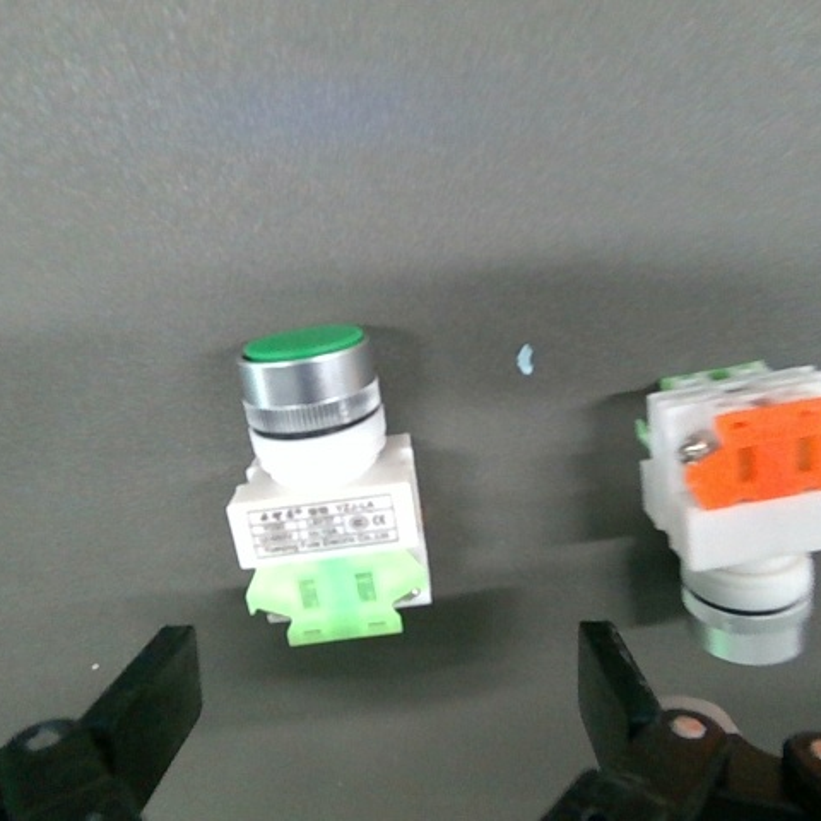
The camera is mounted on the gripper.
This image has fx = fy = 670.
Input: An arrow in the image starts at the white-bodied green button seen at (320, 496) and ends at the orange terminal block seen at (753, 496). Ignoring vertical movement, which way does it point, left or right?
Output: right
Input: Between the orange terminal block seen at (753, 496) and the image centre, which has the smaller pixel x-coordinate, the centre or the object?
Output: the centre
